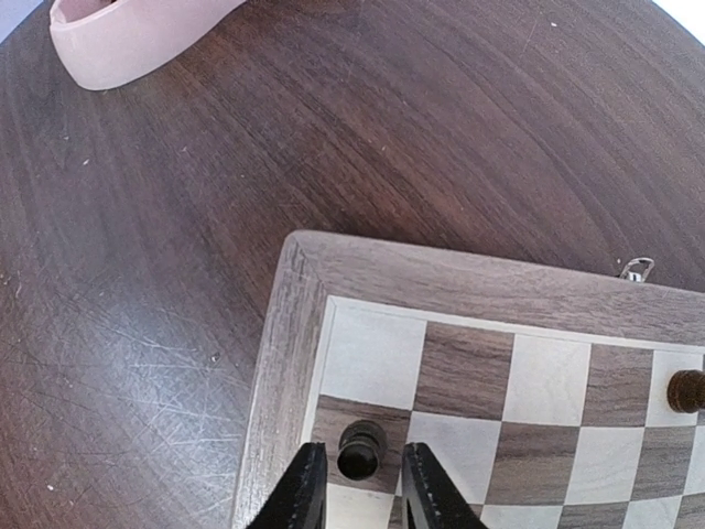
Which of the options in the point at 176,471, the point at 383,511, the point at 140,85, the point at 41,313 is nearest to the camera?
the point at 383,511

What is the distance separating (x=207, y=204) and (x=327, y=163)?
60mm

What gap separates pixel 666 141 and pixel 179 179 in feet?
0.89

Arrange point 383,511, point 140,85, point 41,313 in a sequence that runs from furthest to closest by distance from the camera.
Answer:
point 140,85 → point 41,313 → point 383,511

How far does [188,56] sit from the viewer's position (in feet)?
0.65

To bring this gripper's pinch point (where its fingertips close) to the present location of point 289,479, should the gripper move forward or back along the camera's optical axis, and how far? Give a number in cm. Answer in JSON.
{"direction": "back", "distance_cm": 2.0}

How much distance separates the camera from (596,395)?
108 millimetres

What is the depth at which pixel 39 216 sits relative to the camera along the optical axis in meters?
0.18

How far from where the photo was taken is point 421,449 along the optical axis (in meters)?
0.09

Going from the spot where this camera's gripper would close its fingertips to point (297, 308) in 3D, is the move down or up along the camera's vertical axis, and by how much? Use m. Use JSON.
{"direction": "up", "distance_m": 0.039}

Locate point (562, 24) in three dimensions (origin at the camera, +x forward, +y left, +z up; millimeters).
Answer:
(182, -131, 152)

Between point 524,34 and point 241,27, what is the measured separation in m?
0.18

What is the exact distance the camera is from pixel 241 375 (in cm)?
14.5

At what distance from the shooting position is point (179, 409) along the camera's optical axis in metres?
0.14

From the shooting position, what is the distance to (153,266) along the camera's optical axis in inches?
6.34

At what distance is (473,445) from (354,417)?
1.59 inches

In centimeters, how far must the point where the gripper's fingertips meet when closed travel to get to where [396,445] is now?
2.2

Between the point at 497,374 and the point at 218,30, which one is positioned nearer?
the point at 497,374

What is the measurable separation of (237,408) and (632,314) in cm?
16.1

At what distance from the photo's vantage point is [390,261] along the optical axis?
0.13 meters

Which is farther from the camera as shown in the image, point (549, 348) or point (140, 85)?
point (140, 85)

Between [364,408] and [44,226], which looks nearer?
[364,408]

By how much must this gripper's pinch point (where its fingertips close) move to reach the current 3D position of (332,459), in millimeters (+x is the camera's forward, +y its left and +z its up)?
(18, 10, -10)

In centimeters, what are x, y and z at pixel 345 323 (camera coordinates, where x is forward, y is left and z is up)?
(12.2, 0.4, -2.0)

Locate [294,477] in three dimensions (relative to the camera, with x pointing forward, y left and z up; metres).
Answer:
(0.073, 0.014, -0.048)

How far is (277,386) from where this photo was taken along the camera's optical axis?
119 mm
